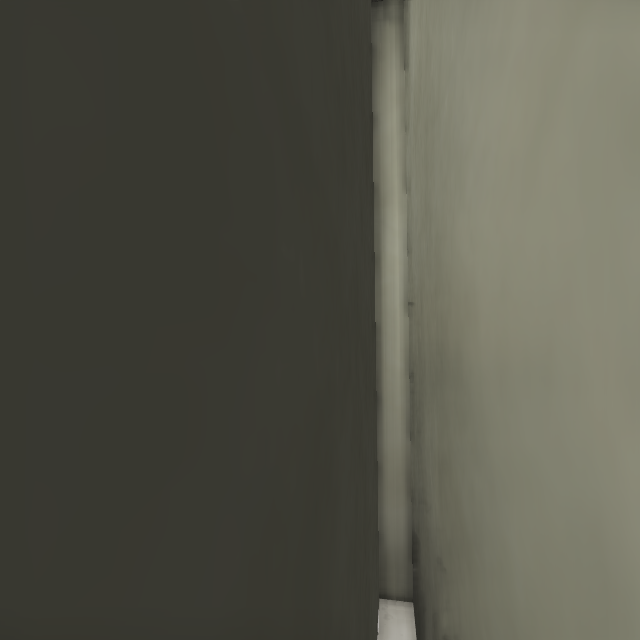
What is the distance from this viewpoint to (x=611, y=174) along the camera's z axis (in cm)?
14.9

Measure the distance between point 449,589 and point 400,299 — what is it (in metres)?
1.126

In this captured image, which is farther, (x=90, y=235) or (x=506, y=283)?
(x=506, y=283)

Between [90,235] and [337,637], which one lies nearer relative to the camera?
[90,235]

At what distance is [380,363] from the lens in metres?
1.578

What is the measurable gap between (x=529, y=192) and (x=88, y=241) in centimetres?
25.3

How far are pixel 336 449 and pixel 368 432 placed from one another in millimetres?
587

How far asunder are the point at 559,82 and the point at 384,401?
4.817 ft

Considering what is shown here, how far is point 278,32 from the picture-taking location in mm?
174

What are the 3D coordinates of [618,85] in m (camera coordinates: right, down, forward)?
(0.117, -0.092, 0.143)

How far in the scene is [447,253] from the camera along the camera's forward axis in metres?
0.548

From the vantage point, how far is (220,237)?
4.33 inches

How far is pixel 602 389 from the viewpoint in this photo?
0.515 feet

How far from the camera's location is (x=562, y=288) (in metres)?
0.191

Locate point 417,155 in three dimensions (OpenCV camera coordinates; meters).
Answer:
(0.273, -0.461, 1.020)

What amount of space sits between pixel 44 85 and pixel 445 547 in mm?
740

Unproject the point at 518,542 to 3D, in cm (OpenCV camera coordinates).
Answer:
(14.3, 16.1, 26.3)

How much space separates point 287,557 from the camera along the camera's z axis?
176 mm

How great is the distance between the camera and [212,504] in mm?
103

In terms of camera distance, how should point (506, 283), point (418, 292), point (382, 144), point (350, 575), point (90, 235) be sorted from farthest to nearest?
point (382, 144) → point (418, 292) → point (350, 575) → point (506, 283) → point (90, 235)

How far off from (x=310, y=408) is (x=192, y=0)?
0.199 metres

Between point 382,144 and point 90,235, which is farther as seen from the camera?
point 382,144

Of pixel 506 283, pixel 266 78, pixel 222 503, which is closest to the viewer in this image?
pixel 222 503
